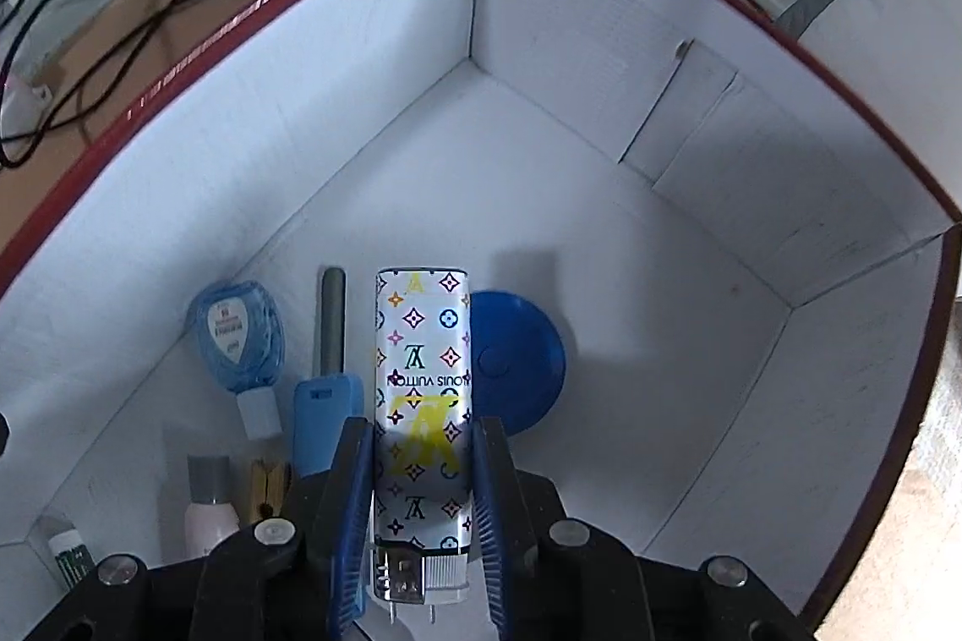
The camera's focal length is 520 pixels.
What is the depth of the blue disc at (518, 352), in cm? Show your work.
Physical span ≈ 4.6 cm
Endpoints: (517, 294), (520, 433)
Apparent span = √((520 − 517)² + (433 − 294)²) = 139 px
Distance = focal length × physical span / apparent span = 520 × 4.6 / 139 = 17.2 cm
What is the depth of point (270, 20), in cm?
11.4
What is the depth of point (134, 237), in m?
0.13
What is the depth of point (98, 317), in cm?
13.9
